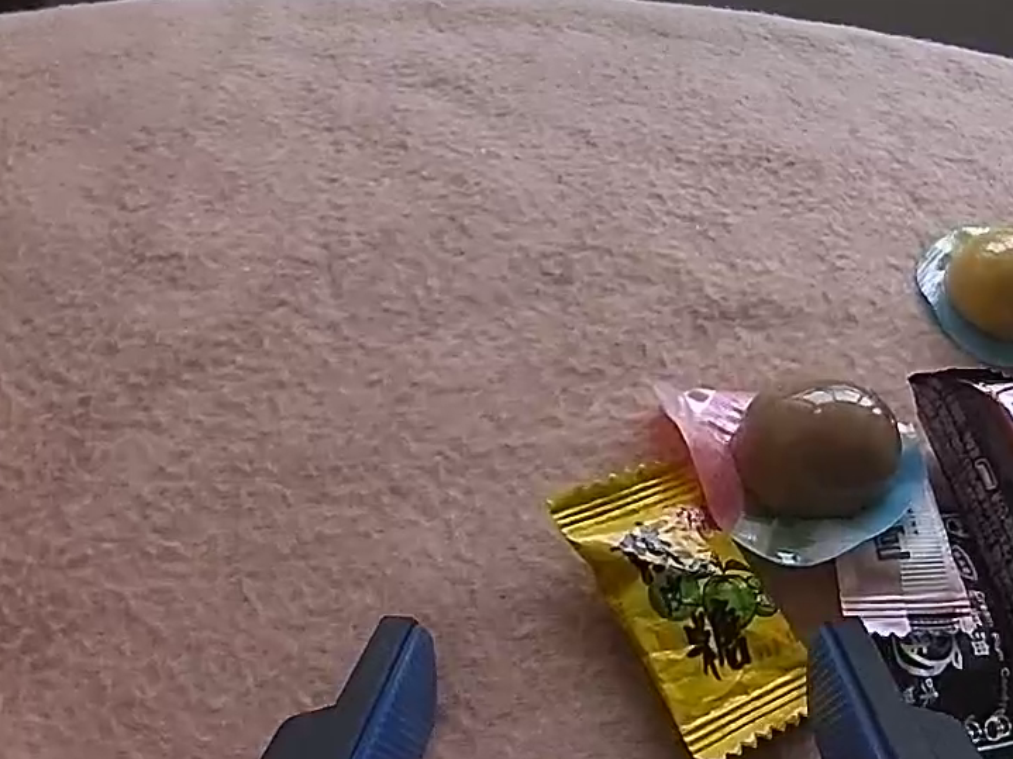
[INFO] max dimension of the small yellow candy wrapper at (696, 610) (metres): 0.05
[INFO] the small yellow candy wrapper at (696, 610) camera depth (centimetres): 13
